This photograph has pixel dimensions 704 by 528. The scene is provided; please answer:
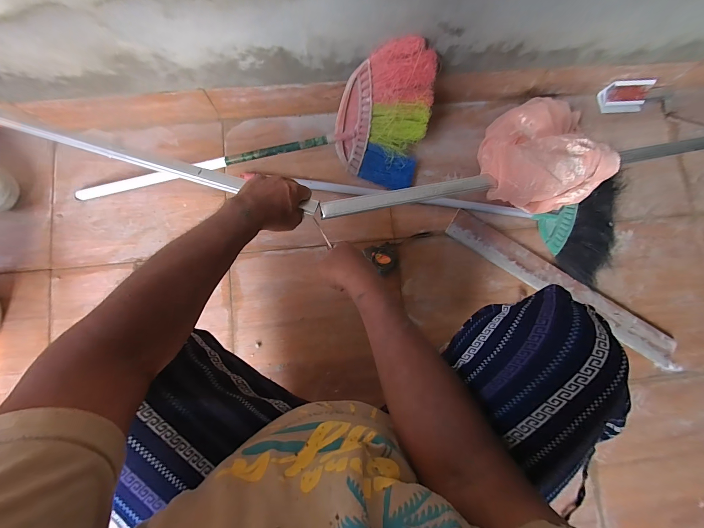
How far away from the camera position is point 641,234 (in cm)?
77.9

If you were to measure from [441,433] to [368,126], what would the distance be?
61.5cm

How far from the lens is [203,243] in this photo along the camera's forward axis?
350mm

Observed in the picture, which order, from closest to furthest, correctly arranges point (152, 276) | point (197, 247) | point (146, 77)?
1. point (152, 276)
2. point (197, 247)
3. point (146, 77)

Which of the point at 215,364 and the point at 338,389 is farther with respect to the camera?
the point at 338,389

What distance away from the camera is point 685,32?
0.65m

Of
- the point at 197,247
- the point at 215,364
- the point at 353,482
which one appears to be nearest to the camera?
the point at 353,482

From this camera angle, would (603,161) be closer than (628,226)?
Yes

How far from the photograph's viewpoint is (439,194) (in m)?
0.57

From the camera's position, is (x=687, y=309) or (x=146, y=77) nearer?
(x=146, y=77)

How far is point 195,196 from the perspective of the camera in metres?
0.72

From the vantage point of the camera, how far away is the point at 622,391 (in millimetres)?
293

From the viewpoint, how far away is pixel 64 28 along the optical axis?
0.48 metres

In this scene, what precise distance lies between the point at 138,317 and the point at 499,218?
0.76m

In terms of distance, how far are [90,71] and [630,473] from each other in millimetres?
1434

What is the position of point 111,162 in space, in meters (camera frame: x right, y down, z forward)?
(-0.546, -0.232, 0.684)

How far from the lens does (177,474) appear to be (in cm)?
32.4

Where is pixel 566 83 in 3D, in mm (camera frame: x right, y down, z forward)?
(551, -464, 772)

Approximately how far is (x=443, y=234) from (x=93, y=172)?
829 mm

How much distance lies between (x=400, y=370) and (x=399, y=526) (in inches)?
6.06

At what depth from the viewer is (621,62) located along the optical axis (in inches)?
28.14

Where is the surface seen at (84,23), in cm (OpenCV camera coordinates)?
(-42.9, -38.6, 48.2)

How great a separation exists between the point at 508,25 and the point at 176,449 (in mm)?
866
